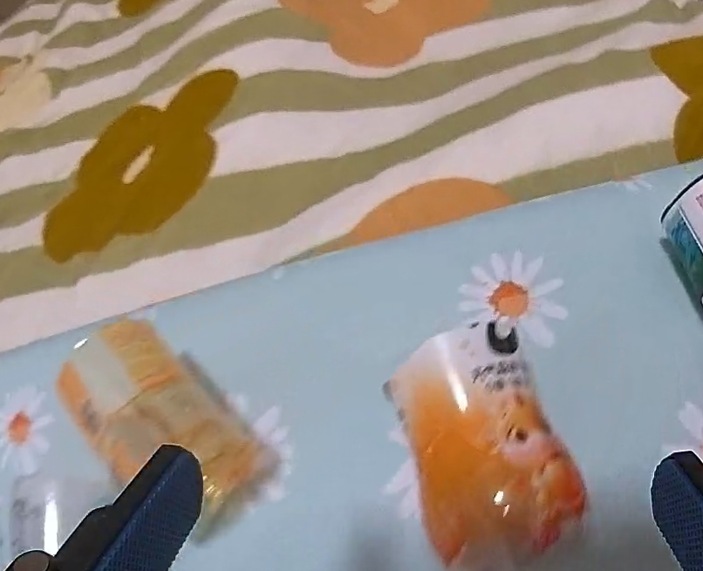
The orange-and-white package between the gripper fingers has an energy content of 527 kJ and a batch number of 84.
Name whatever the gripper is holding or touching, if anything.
Nothing, as far as can be seen.
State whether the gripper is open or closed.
Open.
Tell me the distance from the viewpoint to the spot near 489,453.
Around 16.6 cm.
So how far away from us is the striped flower quilt near 258,71 in this picture?
Around 60.9 cm.
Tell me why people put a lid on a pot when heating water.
A lid keeps heat and steam in, so the water boils sooner.
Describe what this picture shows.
A gripper's two dark fingers reach over a light blue surface with a daisy print, where a few packaged items lie next to a striped fabric with large flowers.
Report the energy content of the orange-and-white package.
The orange-and-white package has an energy content of 527 kJ.
So how far away from us is the spot near 145,411 in this picture?
Around 19.7 cm.
